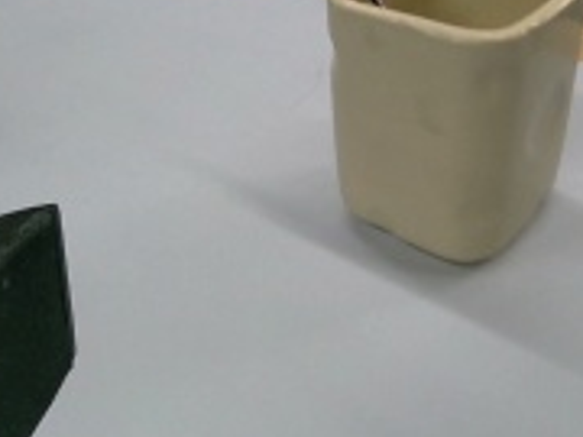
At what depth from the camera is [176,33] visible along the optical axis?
0.493m

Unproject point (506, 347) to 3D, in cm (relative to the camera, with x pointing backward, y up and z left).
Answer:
(-25.8, -4.8, -8.0)

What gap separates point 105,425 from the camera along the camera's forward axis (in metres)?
0.251

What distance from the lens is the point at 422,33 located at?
0.230 m

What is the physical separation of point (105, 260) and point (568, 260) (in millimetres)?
200

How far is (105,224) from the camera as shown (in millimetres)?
335

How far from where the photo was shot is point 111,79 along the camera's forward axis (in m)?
0.447

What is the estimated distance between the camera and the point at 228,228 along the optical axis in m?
0.325

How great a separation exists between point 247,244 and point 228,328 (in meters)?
0.049

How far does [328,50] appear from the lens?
1.488 ft

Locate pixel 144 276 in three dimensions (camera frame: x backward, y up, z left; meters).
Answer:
(-0.306, -0.025, 0.063)

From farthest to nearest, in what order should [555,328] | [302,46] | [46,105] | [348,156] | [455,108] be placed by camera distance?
[302,46]
[46,105]
[348,156]
[555,328]
[455,108]

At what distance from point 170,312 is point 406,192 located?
0.107 m

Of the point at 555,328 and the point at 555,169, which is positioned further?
the point at 555,169

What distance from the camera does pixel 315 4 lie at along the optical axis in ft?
1.672

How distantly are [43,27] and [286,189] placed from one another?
0.279 meters

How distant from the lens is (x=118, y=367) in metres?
0.269

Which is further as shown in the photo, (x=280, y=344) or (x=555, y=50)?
(x=280, y=344)

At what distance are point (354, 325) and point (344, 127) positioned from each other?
0.079 meters

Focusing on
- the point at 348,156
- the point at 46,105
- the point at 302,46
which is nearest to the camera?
the point at 348,156

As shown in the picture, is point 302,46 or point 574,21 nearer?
point 574,21

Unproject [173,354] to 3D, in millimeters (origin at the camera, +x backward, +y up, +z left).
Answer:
(-272, -51, 44)

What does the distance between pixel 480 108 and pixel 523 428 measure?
0.354 feet
